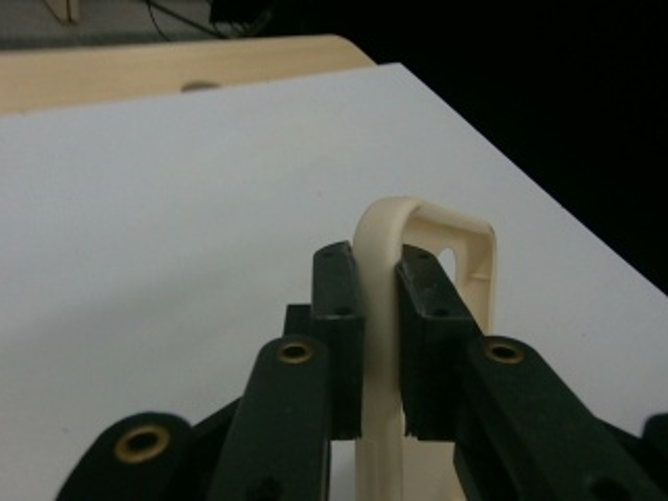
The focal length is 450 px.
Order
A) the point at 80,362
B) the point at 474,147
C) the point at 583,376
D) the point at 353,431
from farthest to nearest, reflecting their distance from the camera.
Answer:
the point at 474,147 → the point at 583,376 → the point at 80,362 → the point at 353,431

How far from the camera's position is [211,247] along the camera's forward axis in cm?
28.4

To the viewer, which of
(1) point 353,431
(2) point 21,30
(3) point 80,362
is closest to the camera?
(1) point 353,431

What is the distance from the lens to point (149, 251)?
0.27 metres

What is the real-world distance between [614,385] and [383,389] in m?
0.31

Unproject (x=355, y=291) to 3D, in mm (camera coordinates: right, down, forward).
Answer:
(4, 8, 87)

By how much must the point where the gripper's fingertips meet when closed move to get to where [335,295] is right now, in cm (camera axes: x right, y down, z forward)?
(-0.9, 0.1, -2.8)

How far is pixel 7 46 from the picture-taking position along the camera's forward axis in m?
1.28

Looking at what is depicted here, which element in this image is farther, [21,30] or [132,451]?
[21,30]

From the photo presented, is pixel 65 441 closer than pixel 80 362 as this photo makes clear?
Yes

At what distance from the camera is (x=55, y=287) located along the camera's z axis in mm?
235

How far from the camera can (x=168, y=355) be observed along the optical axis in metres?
0.23

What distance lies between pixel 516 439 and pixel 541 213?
422 mm

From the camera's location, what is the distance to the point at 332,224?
332 mm

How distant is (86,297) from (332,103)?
284mm

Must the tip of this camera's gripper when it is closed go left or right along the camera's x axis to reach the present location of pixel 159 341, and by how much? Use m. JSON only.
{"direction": "left", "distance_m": 0.101}

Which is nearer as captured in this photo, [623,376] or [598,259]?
[623,376]

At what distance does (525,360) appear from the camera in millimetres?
69

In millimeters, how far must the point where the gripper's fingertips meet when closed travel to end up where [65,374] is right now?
174

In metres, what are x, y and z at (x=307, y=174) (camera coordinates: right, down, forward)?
(-0.020, -0.060, 0.356)

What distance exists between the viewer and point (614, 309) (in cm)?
37.8

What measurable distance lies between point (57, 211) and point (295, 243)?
0.14 meters

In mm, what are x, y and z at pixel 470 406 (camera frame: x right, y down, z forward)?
(21, 24, 71)

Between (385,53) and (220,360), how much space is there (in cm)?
114.7

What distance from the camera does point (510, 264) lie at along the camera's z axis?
0.37 m

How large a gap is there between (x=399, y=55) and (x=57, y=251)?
1.11m

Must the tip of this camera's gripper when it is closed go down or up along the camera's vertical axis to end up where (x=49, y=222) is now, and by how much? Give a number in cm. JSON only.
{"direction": "up", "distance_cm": 2.4}
